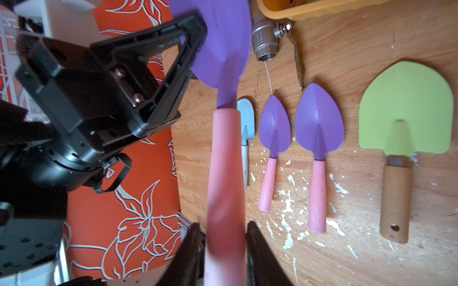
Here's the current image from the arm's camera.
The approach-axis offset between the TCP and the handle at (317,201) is 11.9 cm.
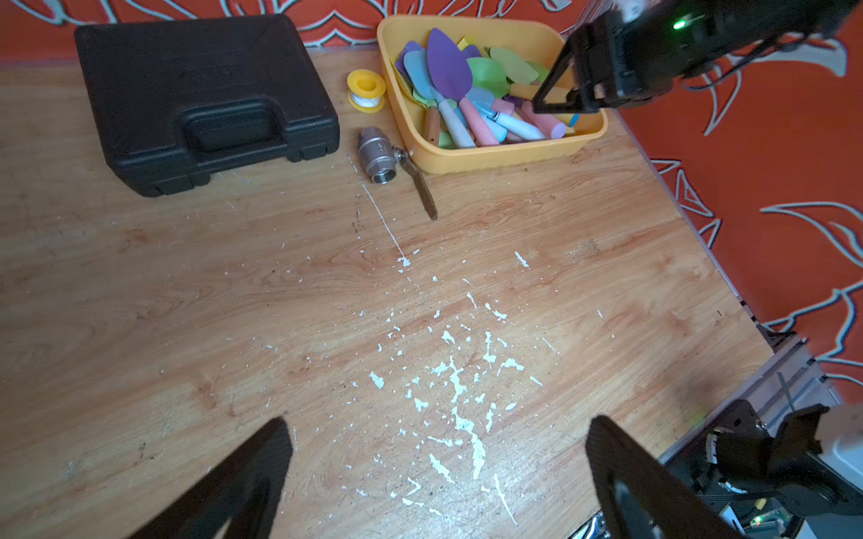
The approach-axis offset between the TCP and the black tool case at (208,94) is 32.1 cm.
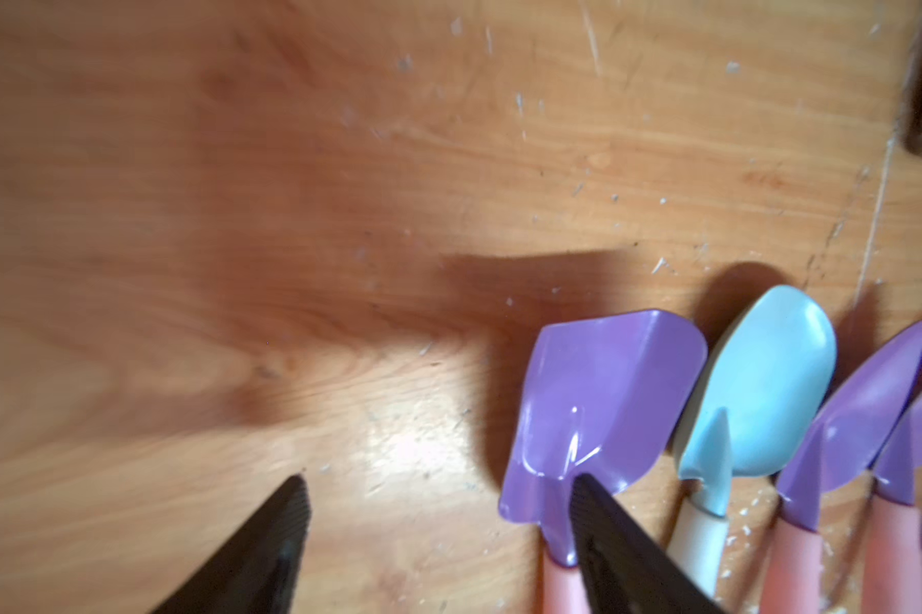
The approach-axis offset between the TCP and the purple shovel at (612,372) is 3.6 cm.
